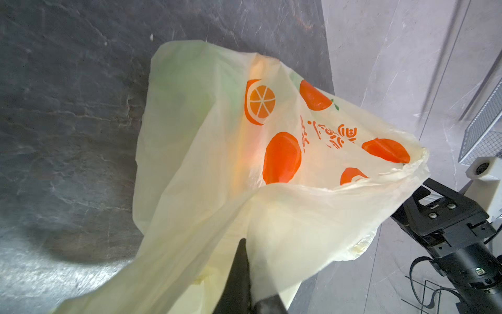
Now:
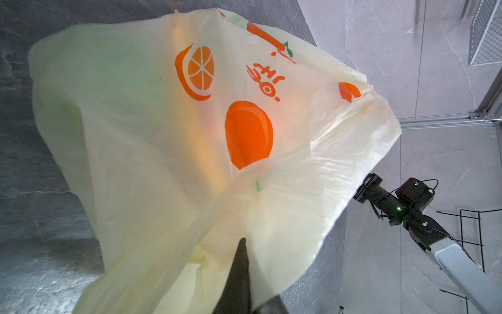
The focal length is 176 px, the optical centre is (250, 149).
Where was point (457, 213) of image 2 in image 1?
[422, 283]
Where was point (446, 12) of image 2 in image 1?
[449, 111]
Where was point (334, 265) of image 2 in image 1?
[303, 303]
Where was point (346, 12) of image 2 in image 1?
[368, 83]
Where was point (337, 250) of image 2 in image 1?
[308, 288]
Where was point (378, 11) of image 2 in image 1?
[394, 91]
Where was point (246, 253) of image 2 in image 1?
on the gripper
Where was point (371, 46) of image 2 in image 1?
[381, 115]
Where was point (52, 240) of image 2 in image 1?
[114, 249]
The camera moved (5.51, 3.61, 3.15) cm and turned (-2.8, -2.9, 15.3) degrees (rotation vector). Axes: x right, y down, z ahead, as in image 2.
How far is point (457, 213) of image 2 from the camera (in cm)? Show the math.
Match in image 1: (422, 283)
Lens distortion: small, but non-square pixels can throw off triangulation
Depth by eye ≈ 60.6 cm
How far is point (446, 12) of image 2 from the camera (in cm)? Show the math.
Match in image 1: (449, 111)
Lens distortion: small, but non-square pixels can throw off triangulation
Depth by eye ≈ 38.7 cm
